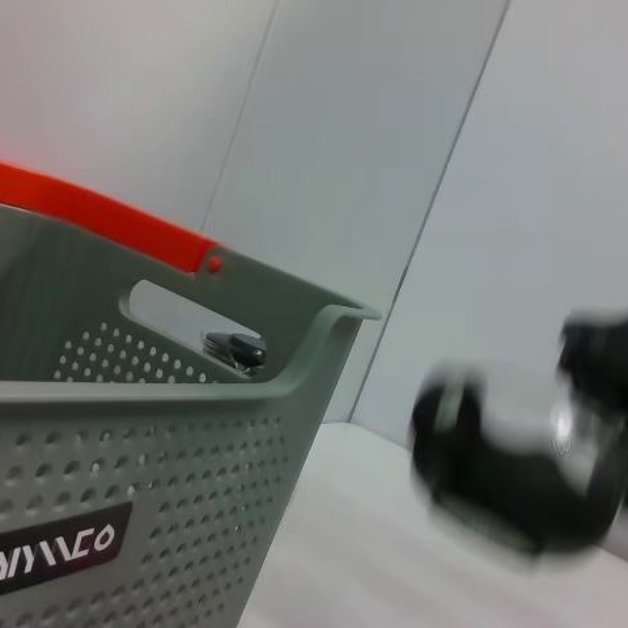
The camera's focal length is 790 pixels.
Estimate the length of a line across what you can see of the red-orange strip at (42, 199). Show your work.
True span ~ 2.3 cm
Edges: (38, 213), (50, 177)
Span in pixels = sqrt((50 - 38)**2 + (213 - 177)**2) = 38 px
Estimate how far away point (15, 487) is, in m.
0.225
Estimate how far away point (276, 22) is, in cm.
63.5
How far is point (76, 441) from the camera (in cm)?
23.7
